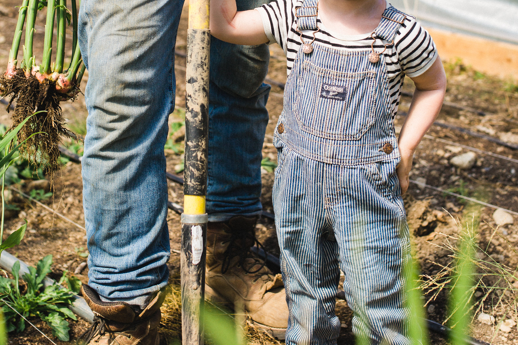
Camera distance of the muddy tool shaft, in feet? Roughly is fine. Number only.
5

